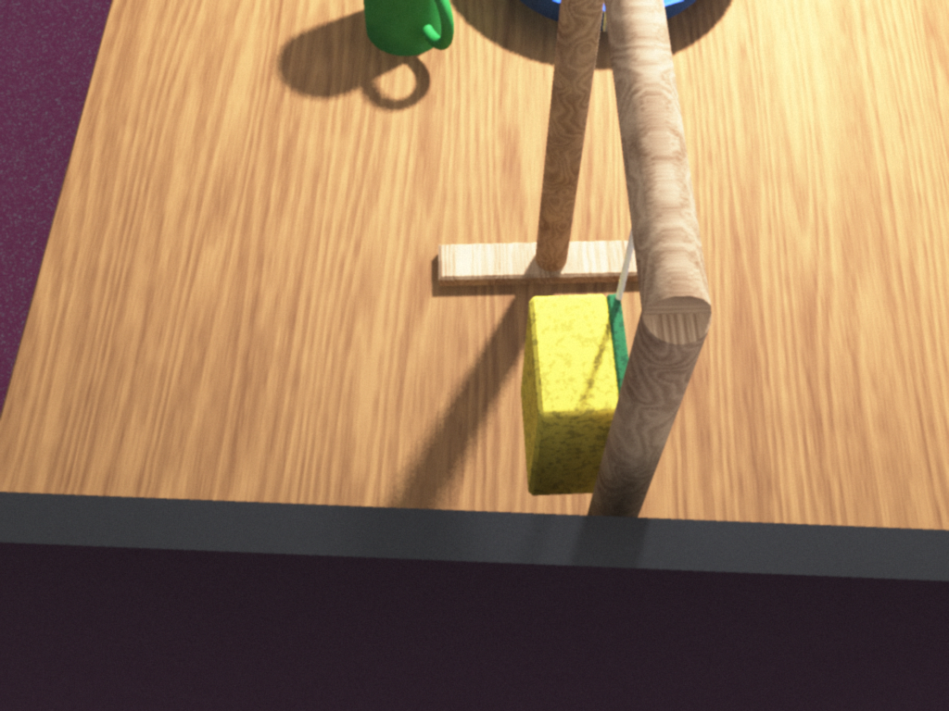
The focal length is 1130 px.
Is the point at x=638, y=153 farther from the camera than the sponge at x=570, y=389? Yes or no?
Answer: No.
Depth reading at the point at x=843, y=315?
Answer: It's 800 mm away.
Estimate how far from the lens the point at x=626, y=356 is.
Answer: I'd estimate 480 mm.
